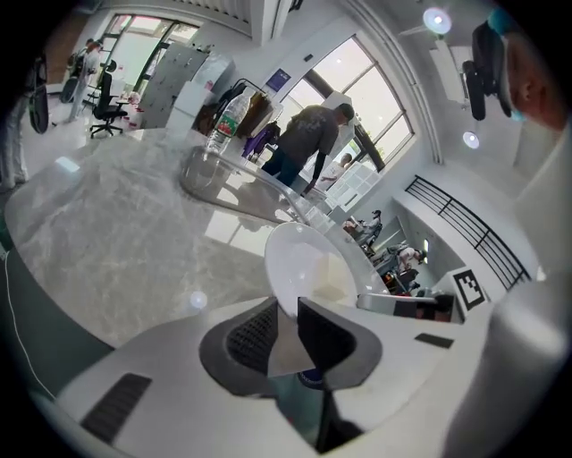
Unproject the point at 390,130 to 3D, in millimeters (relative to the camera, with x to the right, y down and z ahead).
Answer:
(3154, -3073, 2998)

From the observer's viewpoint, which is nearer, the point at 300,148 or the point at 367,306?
the point at 367,306

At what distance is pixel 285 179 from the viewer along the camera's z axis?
1388 mm

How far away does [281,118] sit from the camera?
2500 millimetres

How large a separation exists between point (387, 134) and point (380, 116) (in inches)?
24.89

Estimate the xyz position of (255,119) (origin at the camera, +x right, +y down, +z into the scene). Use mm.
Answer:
(-608, -2036, 2048)

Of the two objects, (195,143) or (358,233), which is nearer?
(195,143)

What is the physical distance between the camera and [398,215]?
4.744 metres

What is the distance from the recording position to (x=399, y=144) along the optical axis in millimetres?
3280

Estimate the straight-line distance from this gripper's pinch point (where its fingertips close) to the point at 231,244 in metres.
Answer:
0.119

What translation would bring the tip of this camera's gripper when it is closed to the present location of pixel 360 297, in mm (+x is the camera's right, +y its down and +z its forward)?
(90, 39, 49)

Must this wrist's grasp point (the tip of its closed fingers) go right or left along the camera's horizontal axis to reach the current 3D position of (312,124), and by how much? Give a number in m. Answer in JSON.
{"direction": "right", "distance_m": 0.222}

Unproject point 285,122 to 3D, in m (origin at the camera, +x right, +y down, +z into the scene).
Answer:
(-0.057, -2.430, 2.576)

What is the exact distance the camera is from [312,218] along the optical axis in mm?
552

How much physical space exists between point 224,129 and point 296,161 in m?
1.046

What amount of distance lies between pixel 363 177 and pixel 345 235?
8.951ft

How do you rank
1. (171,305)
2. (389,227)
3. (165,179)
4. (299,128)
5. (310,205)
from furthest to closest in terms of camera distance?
(389,227), (299,128), (310,205), (165,179), (171,305)

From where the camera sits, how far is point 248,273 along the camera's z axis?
0.551ft

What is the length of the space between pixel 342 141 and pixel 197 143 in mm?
2121

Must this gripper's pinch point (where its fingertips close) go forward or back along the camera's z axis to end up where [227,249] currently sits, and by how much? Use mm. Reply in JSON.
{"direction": "forward", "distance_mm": 64}

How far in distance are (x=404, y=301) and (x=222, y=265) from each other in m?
0.231

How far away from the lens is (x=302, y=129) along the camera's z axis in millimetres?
1113

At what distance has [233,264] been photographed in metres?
0.164

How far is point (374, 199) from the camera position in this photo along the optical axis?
158.37 inches

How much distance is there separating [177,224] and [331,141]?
1436 mm

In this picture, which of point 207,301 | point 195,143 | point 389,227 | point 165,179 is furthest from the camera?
point 389,227

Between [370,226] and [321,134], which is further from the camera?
[370,226]
